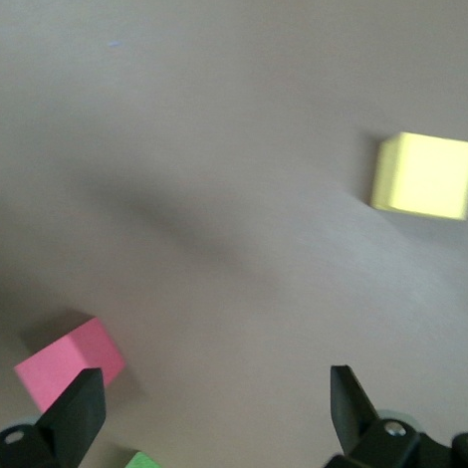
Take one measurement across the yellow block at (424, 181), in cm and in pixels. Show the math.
Physical size: about 6.4 cm
Endpoints: (420, 214), (432, 136)
Apparent size = sqrt((432 - 420)^2 + (214 - 136)^2) = 79 px
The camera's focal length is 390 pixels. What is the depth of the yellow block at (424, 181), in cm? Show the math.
Distance = focal length * physical size / apparent size = 390 * 6.4 / 79 = 31.6 cm
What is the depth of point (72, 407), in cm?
12.0
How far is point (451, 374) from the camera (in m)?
0.380
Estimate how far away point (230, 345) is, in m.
0.392
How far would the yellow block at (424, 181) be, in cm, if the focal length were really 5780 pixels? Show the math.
Distance = focal length * physical size / apparent size = 5780 * 6.4 / 79 = 468.3 cm
